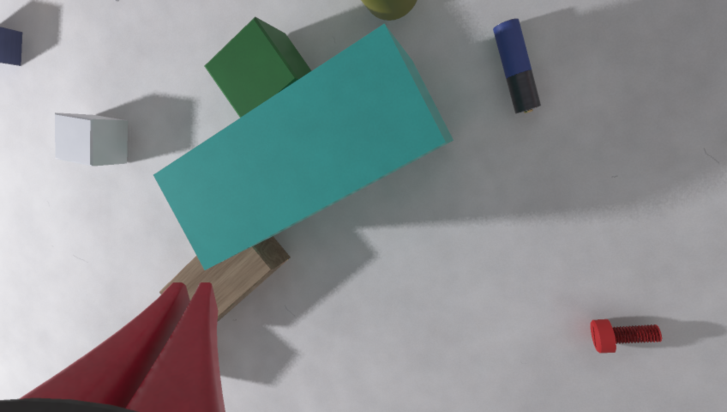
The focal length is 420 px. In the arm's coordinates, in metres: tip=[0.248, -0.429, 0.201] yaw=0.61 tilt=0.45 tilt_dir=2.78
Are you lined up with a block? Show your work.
Block: pixel (304, 149)
Where the gripper would land: (354, 203)
Offset right in the image ≈ 0.001 m
Offset up in the image ≈ 0.038 m
Image right, in the arm's axes = (cos(yaw), sin(yaw)) = (cos(0.61), sin(0.61)) = (0.820, 0.573)
Image up, in the arm's axes = (-sin(yaw), cos(yaw)) = (-0.573, 0.820)
Move = offset right × image right + offset up × image up = 0.001 × (0.820, 0.573) + 0.038 × (-0.573, 0.820) = (-0.021, 0.032) m
New position = tip + move = (0.248, -0.429) + (-0.021, 0.032) = (0.227, -0.397) m
Distance to move = √((-0.021)² + 0.032²) = 0.038 m
Lined up (within 0.02 m)? 0.038 ≥ 0.02, so no
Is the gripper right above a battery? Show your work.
Battery: pixel (516, 66)
Where the gripper would land: (354, 203)
Offset right in the image ≈ 0.097 m
Offset up in the image ≈ 0.082 m
Image right, in the arm's axes = (cos(yaw), sin(yaw)) = (cos(0.61), sin(0.61)) = (0.820, 0.573)
Image up, in the arm's axes = (-sin(yaw), cos(yaw)) = (-0.573, 0.820)
Move = offset right × image right + offset up × image up = 0.097 × (0.820, 0.573) + 0.082 × (-0.573, 0.820) = (0.033, 0.123) m
New position = tip + move = (0.248, -0.429) + (0.033, 0.123) = (0.281, -0.306) m
Distance to move = √(0.033² + 0.123²) = 0.127 m
Lined up (within 0.02 m)? 0.127 ≥ 0.02, so no
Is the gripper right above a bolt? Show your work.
Bolt: pixel (622, 334)
Where the gripper would land: (354, 203)
Offset right in the image ≈ 0.165 m
Offset up in the image ≈ -0.068 m
Image right, in the arm's axes = (cos(yaw), sin(yaw)) = (cos(0.61), sin(0.61)) = (0.820, 0.573)
Image up, in the arm's axes = (-sin(yaw), cos(yaw)) = (-0.573, 0.820)
Move = offset right × image right + offset up × image up = 0.165 × (0.820, 0.573) + (-0.068) × (-0.573, 0.820) = (0.174, 0.039) m
New position = tip + move = (0.248, -0.429) + (0.174, 0.039) = (0.422, -0.390) m
Distance to move = √(0.174² + 0.039²) = 0.178 m
Lined up (within 0.02 m)? 0.178 ≥ 0.02, so no
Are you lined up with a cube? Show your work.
Cube: pixel (90, 139)
Where the gripper would land: (354, 203)
Offset right in the image ≈ -0.179 m
Offset up in the image ≈ 0.042 m
Image right, in the arm's axes = (cos(yaw), sin(yaw)) = (cos(0.61), sin(0.61)) = (0.820, 0.573)
Image up, in the arm's axes = (-sin(yaw), cos(yaw)) = (-0.573, 0.820)
Move = offset right × image right + offset up × image up = -0.179 × (0.820, 0.573) + 0.042 × (-0.573, 0.820) = (-0.171, -0.068) m
New position = tip + move = (0.248, -0.429) + (-0.171, -0.068) = (0.077, -0.497) m
Distance to move = √((-0.171)² + (-0.068)²) = 0.184 m
Lined up (within 0.02 m)? 0.184 ≥ 0.02, so no
